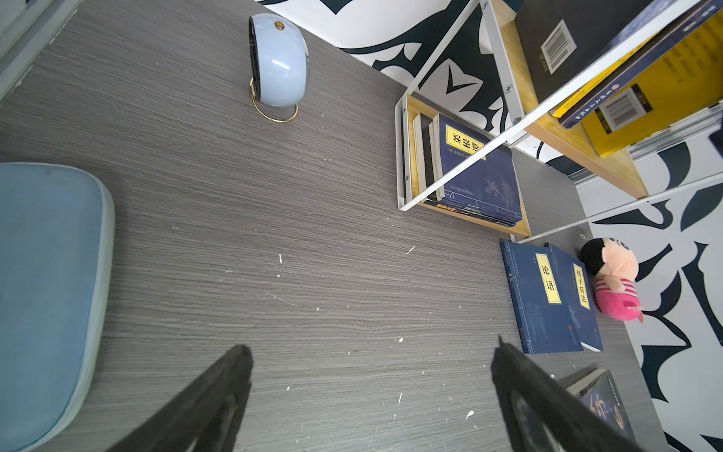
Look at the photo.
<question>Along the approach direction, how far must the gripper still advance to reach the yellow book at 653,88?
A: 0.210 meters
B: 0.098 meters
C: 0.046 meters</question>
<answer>A</answer>
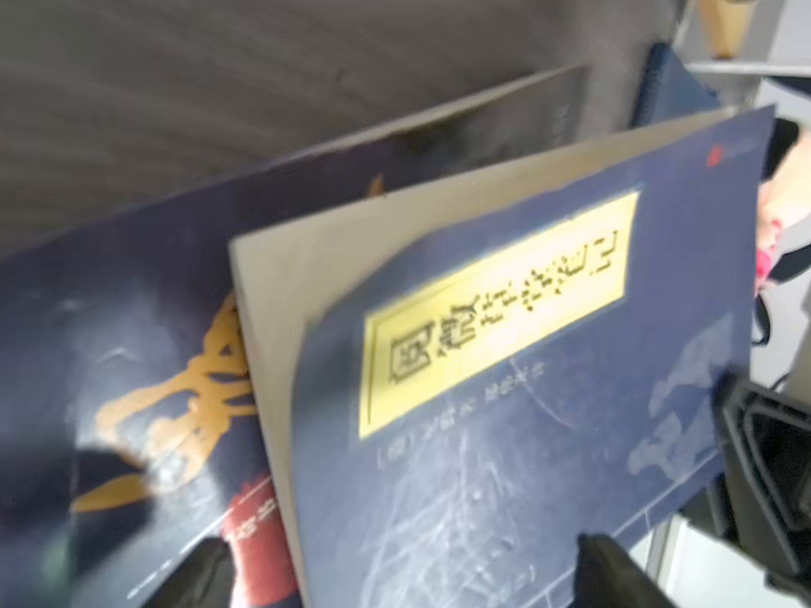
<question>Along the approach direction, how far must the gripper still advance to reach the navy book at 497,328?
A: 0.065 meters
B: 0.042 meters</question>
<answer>B</answer>
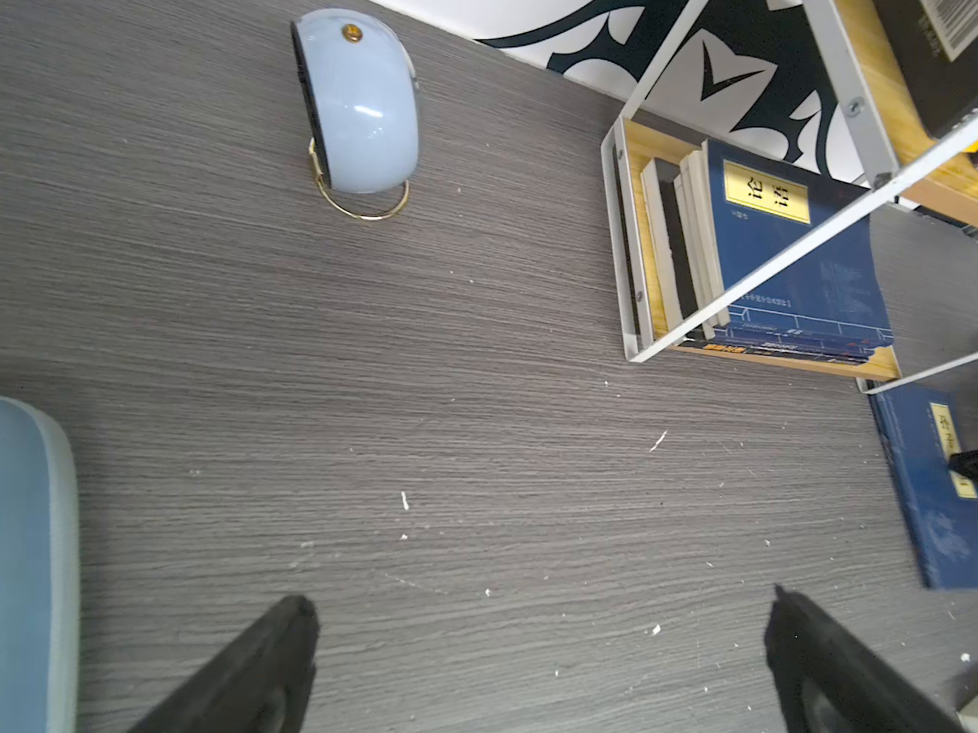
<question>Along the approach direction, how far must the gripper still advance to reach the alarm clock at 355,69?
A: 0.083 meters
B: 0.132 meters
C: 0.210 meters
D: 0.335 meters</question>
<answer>C</answer>
